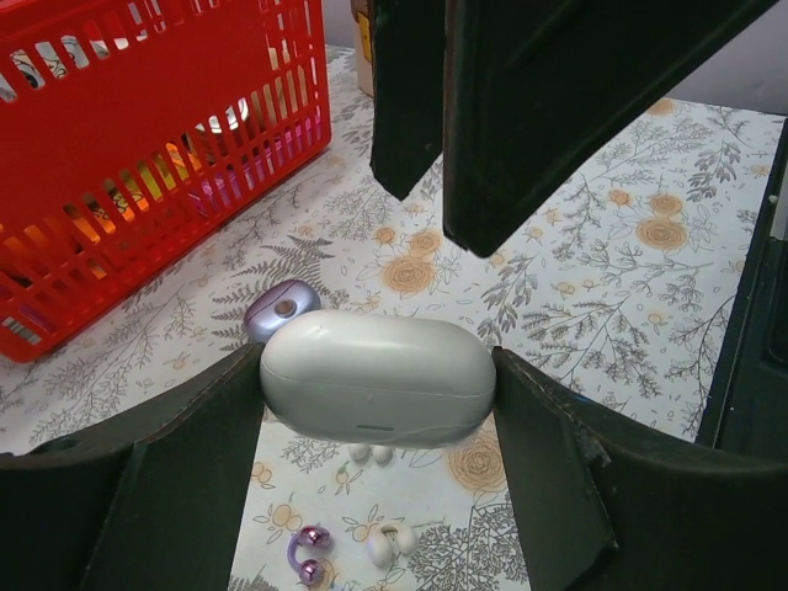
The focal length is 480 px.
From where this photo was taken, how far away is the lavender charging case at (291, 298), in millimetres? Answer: 378 millimetres.
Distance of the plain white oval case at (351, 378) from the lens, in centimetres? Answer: 12.5 centimetres.
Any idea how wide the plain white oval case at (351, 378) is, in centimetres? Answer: 3.5 centimetres.
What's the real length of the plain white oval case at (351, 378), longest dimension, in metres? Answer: 0.064 metres.
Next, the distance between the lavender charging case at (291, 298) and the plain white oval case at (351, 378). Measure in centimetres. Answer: 26.1 centimetres.
